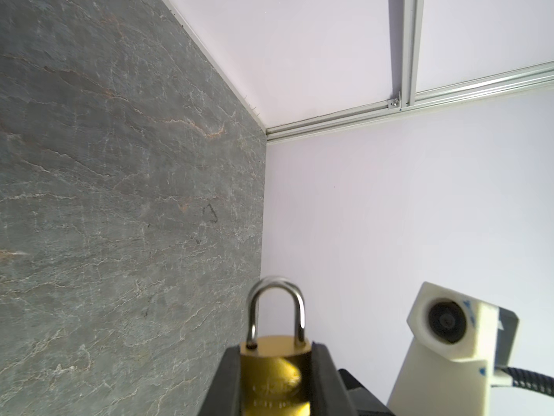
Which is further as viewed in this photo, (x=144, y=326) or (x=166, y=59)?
(x=166, y=59)

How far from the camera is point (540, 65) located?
60.1 cm

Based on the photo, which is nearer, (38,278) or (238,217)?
(38,278)

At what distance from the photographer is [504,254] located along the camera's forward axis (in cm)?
56.7

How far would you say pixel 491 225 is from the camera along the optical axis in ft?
1.928

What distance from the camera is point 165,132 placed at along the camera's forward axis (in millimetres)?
418

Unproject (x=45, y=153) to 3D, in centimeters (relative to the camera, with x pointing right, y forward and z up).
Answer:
(-23.7, 26.3, 5.2)

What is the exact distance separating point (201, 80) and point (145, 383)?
0.488m

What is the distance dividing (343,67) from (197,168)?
40.8 centimetres

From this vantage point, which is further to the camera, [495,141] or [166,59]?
[495,141]

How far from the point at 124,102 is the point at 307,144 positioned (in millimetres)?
538

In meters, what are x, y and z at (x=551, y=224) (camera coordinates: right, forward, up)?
(0.560, 0.552, -0.033)

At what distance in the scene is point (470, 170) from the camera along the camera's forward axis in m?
0.628

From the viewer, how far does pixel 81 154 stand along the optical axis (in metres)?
0.295

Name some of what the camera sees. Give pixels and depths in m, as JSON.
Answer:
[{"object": "brass padlock", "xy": [273, 383], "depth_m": 0.076}]

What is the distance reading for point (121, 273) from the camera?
0.328m

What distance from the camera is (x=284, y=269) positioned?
721mm

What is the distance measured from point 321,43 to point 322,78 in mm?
95
